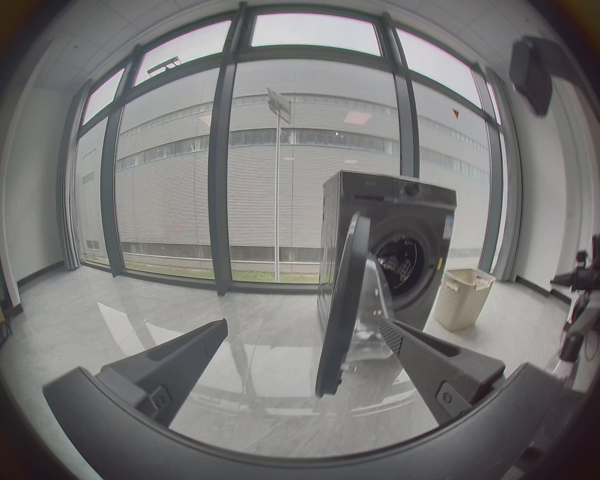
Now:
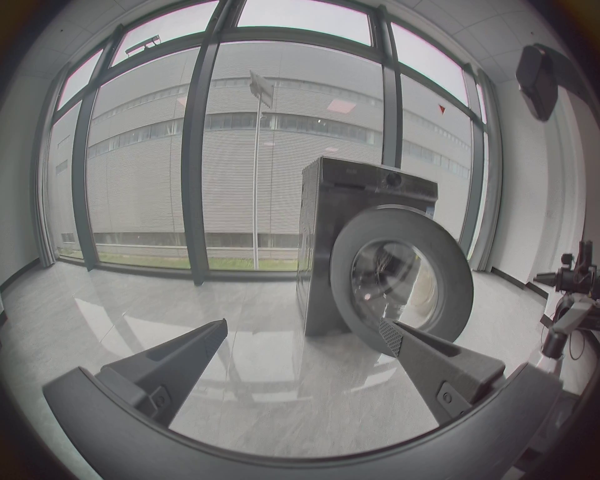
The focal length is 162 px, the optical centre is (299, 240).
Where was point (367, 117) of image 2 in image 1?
[384, 127]
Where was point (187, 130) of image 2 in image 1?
[212, 146]
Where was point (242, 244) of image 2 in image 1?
[264, 257]
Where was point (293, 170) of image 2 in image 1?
[313, 184]
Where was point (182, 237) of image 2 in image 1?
[207, 249]
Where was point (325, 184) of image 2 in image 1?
[345, 196]
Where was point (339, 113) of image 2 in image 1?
[356, 126]
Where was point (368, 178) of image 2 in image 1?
[387, 189]
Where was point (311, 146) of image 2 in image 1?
[330, 159]
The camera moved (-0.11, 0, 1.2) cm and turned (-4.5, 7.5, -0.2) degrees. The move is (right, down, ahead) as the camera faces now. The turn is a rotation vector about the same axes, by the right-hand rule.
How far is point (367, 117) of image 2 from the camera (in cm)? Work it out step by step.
Match in image 1: (384, 127)
Lens distortion: too large to triangulate
Depth ≈ 106.5 cm
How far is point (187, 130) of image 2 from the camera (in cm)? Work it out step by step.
Match in image 1: (212, 146)
Lens distortion: too large to triangulate
Depth ≈ 78.8 cm
